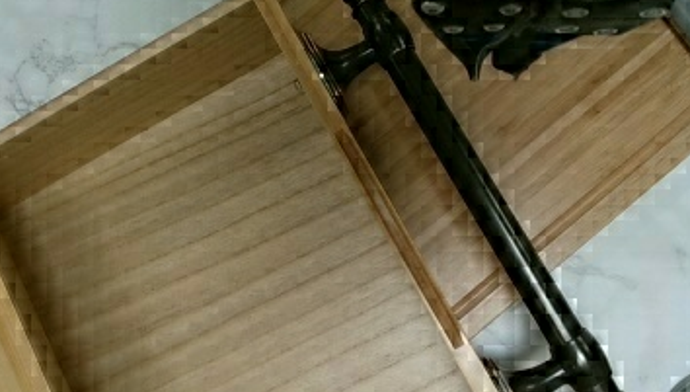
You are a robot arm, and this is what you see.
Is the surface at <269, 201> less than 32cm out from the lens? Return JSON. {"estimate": false}
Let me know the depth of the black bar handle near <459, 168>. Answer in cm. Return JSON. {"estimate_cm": 36.0}
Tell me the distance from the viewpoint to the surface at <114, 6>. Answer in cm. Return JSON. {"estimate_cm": 48.7}
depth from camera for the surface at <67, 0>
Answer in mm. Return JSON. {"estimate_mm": 494}
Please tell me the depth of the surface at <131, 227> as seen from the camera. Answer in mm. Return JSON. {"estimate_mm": 442}
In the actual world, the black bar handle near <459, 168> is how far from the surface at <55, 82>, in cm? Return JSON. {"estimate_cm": 33.1}
